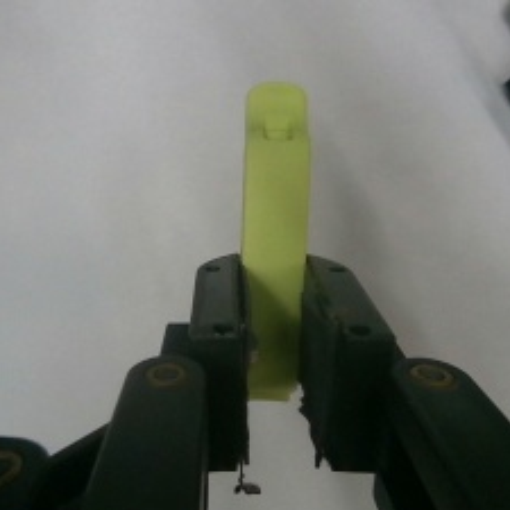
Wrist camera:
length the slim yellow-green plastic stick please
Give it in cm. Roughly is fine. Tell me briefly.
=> The length of the slim yellow-green plastic stick is about 6 centimeters.
